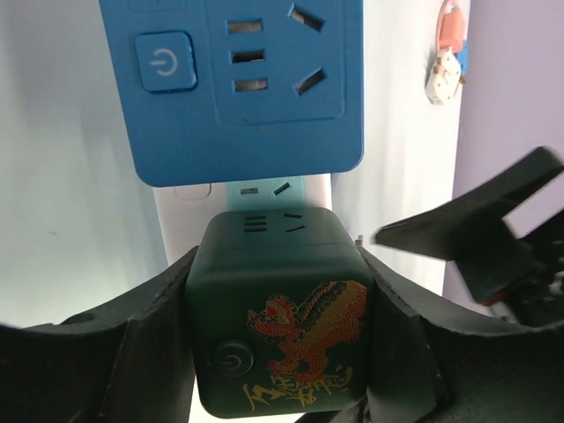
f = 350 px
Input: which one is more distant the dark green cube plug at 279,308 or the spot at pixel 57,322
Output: Farther: the spot at pixel 57,322
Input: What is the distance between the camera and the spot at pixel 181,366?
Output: The depth is 10 cm.
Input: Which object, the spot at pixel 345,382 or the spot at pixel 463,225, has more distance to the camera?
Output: It would be the spot at pixel 463,225.
